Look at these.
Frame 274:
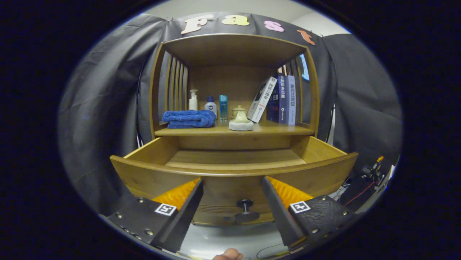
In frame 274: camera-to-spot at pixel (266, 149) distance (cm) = 48.8
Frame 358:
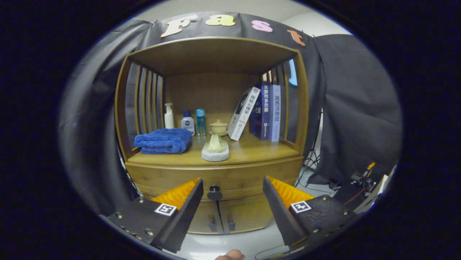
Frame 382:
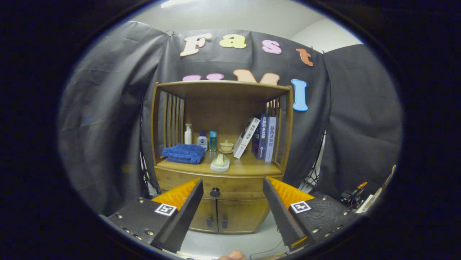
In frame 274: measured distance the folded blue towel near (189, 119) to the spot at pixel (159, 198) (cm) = 31.6
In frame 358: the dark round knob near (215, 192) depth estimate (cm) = 24.2
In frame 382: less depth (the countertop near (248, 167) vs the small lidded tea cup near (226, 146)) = countertop
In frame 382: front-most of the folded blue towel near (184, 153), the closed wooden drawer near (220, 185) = closed wooden drawer
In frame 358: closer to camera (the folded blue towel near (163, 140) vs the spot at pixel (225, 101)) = folded blue towel near (163, 140)
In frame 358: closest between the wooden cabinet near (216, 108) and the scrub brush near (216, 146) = scrub brush
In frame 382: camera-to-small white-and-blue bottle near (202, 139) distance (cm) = 69.4
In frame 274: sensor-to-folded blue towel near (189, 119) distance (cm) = 36.0
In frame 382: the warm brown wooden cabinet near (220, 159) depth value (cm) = 46.3
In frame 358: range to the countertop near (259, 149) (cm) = 37.0
